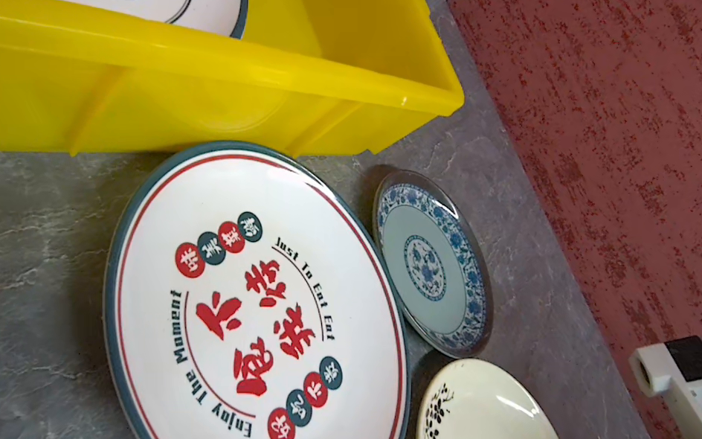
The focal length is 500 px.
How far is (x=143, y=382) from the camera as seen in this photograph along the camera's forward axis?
20.9cm

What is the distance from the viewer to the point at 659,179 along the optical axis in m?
0.69

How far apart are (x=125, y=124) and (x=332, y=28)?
24.4 cm

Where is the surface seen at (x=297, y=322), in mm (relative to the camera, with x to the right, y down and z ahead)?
(-33, 57, 301)

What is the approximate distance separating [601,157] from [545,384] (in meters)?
0.35

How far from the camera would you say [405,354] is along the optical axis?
333 millimetres

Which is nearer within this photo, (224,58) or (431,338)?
(224,58)

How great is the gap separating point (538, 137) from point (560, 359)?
0.34 m

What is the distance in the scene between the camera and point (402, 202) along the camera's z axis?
17.45 inches

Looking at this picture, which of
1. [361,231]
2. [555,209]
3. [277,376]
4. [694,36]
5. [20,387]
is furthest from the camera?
[555,209]

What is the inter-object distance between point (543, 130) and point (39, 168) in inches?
27.61

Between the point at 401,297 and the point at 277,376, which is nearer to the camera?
the point at 277,376

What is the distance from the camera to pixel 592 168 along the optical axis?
73.7 cm

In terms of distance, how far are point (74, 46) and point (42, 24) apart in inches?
0.51

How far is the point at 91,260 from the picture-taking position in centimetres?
22.8

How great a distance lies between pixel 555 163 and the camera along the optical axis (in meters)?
0.77

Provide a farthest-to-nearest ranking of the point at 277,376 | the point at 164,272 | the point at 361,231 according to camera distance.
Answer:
the point at 361,231, the point at 277,376, the point at 164,272

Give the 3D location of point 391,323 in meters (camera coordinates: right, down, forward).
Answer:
(0.025, 0.064, 0.341)

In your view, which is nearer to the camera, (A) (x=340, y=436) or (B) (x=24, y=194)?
(B) (x=24, y=194)

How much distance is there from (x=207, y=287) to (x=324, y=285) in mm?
88

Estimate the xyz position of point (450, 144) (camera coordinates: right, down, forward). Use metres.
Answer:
(0.108, -0.079, 0.573)

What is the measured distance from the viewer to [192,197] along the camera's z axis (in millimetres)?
270

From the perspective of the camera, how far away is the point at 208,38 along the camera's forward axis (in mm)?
197
